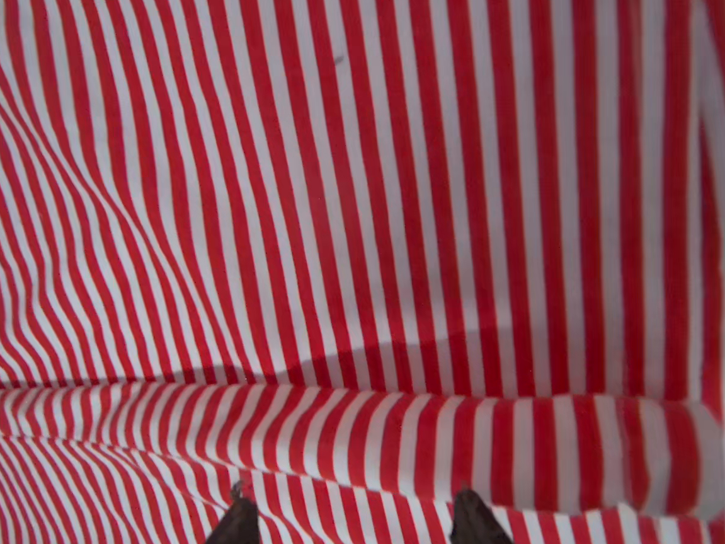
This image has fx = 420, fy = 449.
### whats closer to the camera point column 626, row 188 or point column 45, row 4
point column 626, row 188

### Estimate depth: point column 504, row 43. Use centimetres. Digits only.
10.8

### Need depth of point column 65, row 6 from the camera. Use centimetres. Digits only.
13.7

